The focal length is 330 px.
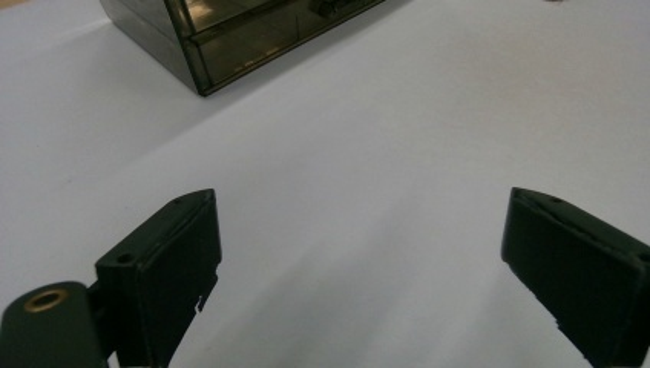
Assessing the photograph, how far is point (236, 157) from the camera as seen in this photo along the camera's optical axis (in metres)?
0.179

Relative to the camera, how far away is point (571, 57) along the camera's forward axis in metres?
0.230

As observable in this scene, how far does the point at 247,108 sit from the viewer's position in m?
0.201

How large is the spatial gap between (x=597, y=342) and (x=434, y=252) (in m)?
0.080

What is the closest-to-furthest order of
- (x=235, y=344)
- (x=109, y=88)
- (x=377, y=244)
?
1. (x=235, y=344)
2. (x=377, y=244)
3. (x=109, y=88)

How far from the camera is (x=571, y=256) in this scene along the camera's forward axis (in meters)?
0.070

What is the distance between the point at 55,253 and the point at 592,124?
0.285 meters

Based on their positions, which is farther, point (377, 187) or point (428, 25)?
point (428, 25)

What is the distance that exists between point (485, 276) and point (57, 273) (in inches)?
7.15

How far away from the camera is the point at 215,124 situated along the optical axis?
0.193 m

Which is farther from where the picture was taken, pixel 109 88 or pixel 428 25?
pixel 428 25

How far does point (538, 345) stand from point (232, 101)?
0.636 feet

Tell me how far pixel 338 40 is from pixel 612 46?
19.6 centimetres

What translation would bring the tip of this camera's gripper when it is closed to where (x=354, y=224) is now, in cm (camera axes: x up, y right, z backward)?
(-1.1, 0.4, -4.0)

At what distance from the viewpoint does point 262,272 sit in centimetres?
14.1

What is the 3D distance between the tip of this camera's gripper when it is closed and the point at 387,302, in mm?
47

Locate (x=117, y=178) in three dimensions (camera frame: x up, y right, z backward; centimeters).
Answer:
(0.3, -10.7, -17.1)

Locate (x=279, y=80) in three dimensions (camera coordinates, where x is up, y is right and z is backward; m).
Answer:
(0.068, -0.030, -0.216)

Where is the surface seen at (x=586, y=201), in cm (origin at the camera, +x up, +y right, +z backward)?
(-0.8, 12.7, -16.0)

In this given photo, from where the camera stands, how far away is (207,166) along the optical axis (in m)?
0.175

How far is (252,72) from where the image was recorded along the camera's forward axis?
0.722ft

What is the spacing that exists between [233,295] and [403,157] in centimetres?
10.8

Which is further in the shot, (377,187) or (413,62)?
(413,62)

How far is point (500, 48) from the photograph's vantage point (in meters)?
0.237

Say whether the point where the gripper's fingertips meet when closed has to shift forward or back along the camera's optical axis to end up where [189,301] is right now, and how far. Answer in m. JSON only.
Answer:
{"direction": "back", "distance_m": 0.038}

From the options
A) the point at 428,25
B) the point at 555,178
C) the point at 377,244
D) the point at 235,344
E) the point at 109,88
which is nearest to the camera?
the point at 235,344

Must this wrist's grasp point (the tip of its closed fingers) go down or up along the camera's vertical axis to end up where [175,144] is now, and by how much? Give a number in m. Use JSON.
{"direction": "up", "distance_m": 0.029}
